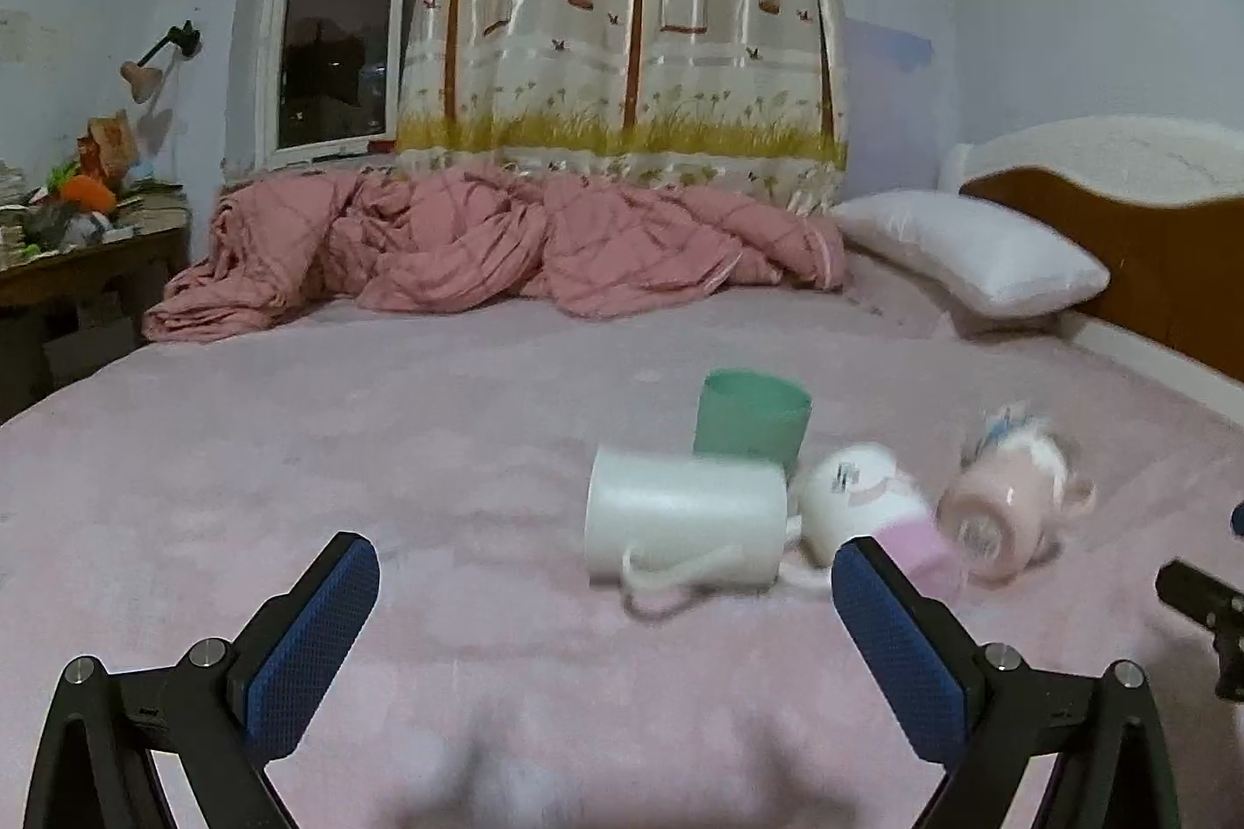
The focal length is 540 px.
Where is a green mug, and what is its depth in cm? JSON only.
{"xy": [750, 424], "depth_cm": 38.0}
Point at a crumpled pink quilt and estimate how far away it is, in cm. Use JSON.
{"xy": [498, 253], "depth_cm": 101.8}
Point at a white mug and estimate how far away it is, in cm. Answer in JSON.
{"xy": [682, 521], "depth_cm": 28.1}
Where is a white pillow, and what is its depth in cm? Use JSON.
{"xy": [971, 253], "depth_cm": 79.9}
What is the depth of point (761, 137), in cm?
121.8
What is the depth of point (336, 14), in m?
1.263
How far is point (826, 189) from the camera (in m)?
1.289
